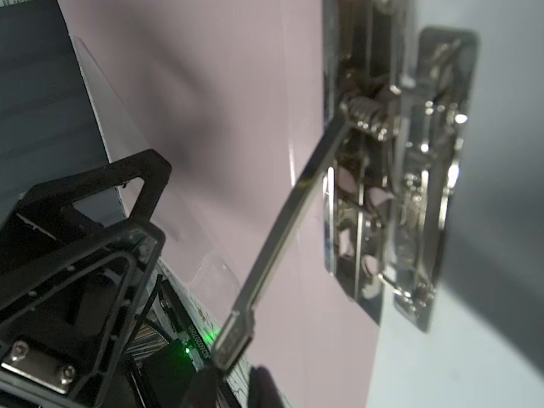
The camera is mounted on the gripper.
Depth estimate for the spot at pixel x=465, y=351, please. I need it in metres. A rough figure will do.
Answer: Looks like 0.09 metres.
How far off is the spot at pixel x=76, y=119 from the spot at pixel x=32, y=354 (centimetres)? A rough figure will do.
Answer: Best guess: 45 centimetres.
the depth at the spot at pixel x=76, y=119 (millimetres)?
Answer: Roughly 512 millimetres from the viewpoint.
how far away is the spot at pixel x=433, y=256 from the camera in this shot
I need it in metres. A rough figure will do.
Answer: Around 0.09 metres.
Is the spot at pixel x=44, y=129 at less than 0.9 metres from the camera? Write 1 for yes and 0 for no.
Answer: 1
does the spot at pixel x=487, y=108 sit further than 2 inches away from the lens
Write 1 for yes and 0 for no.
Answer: 1
